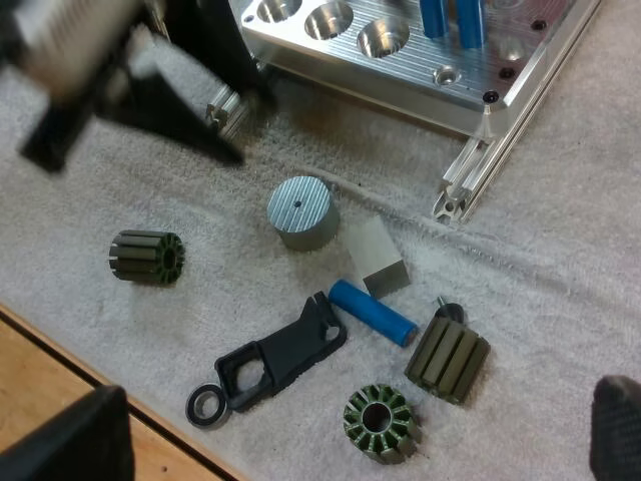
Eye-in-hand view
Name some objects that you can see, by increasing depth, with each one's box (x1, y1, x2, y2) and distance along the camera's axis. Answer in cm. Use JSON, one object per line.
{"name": "green slotted motor rotor", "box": [344, 385, 421, 464], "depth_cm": 35.6}
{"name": "gray rectangular block", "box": [346, 216, 410, 299], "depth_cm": 39.8}
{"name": "blue cylinder", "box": [329, 280, 418, 347], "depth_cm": 41.6}
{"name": "black plastic bracket", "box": [215, 293, 347, 412], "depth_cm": 41.6}
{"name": "black ring", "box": [185, 383, 226, 428], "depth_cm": 42.5}
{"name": "silver metal cylinder", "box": [267, 176, 340, 252], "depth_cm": 44.7}
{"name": "green slotted motor rotor", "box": [109, 230, 184, 285], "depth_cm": 45.8}
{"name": "metal plate with holes", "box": [241, 0, 600, 141], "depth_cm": 46.6}

